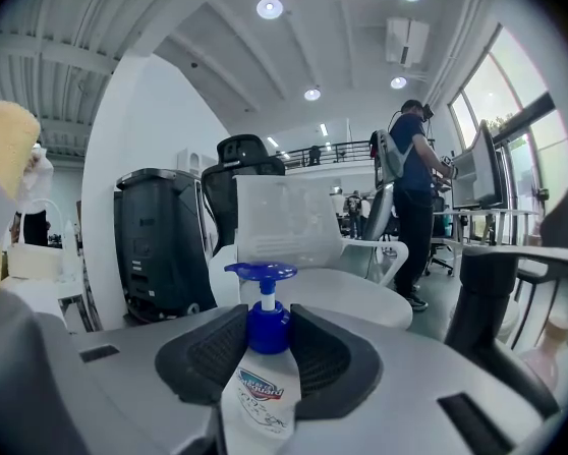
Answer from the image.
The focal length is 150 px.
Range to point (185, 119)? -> roughly 2.035 metres
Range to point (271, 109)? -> roughly 5.379 metres
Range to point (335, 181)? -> roughly 5.786 metres
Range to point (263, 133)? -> roughly 5.852 metres
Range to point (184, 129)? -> roughly 2.046 metres
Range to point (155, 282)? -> roughly 0.725 metres
